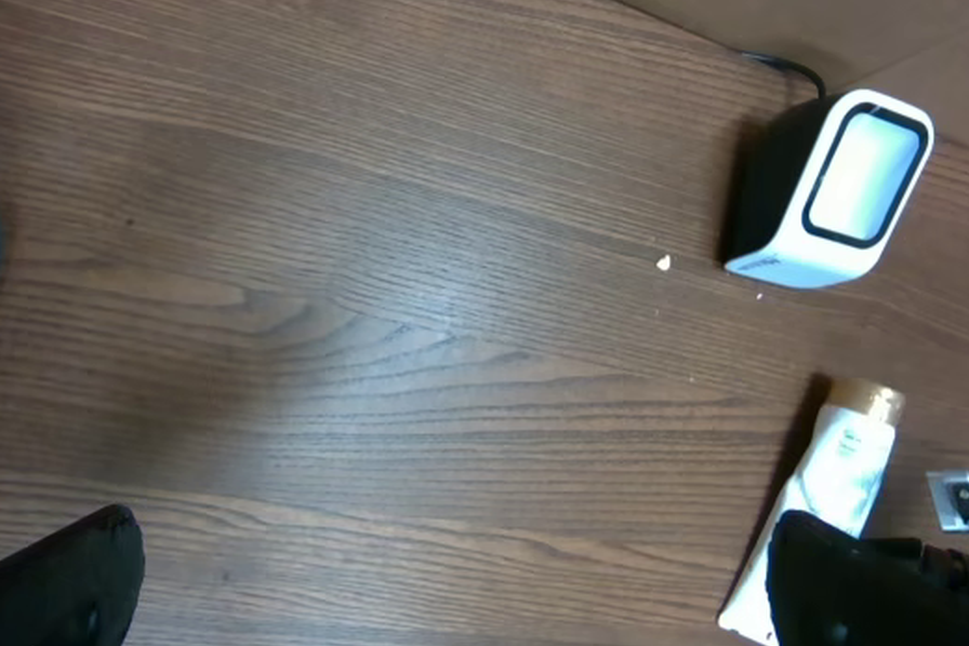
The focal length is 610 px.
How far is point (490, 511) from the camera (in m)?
0.41
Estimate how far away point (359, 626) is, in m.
0.38
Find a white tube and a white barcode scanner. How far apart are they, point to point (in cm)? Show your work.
White tube: pixel (830, 490), depth ≈ 44.8 cm
White barcode scanner: pixel (836, 168), depth ≈ 38.3 cm
Gap across the image ≈ 22.7 cm
Depth gap = 44.8 - 38.3 = 6.5 cm
Distance = √(gap across the image² + depth gap²) = √(22.7² + 6.5²) = 23.6 cm
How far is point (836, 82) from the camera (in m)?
0.47
